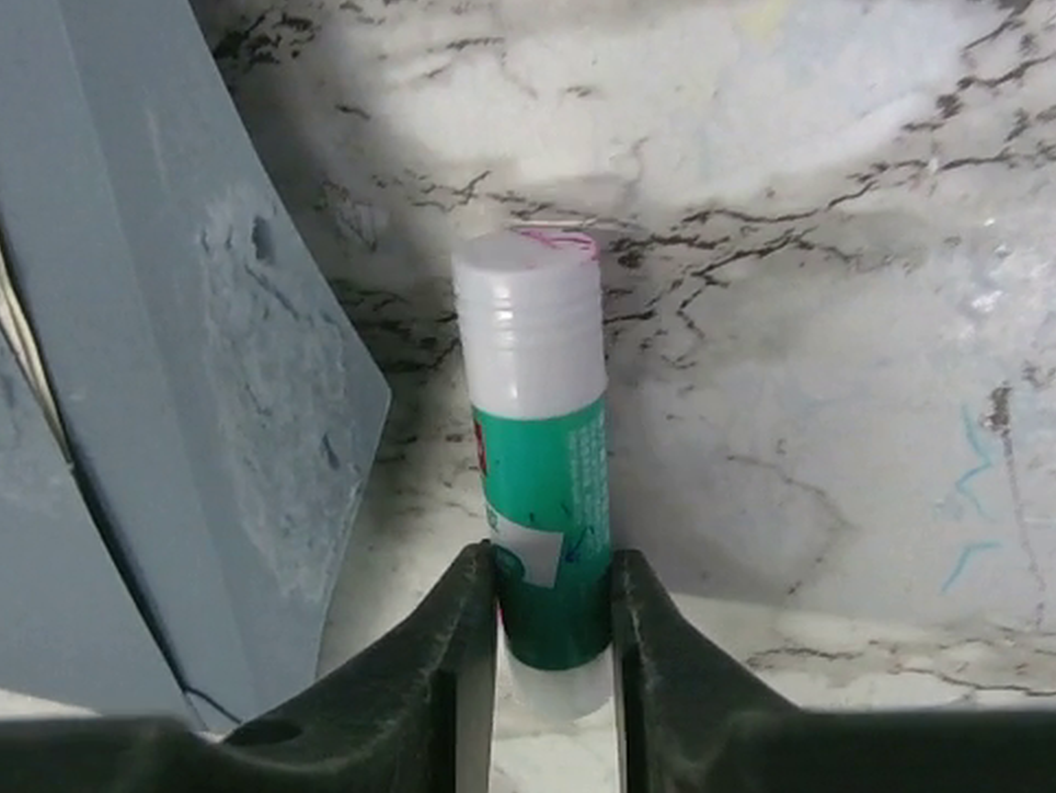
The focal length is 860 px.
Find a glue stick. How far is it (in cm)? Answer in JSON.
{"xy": [526, 281], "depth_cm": 10.9}
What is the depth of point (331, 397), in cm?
12.3
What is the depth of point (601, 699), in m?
0.153
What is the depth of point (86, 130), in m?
0.131
